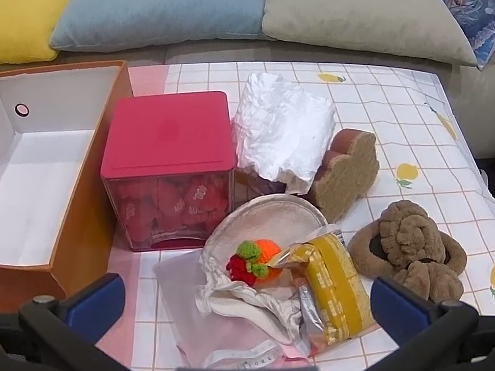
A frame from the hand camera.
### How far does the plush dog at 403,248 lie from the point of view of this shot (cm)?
36.4 centimetres.

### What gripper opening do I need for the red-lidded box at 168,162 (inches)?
4.5 inches.

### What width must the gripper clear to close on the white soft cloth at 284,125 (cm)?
9.9 centimetres.

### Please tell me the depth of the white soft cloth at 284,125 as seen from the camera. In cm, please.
40.1 centimetres.

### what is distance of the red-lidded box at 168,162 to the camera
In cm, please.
32.8 centimetres.

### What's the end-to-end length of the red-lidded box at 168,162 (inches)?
6.4 inches.

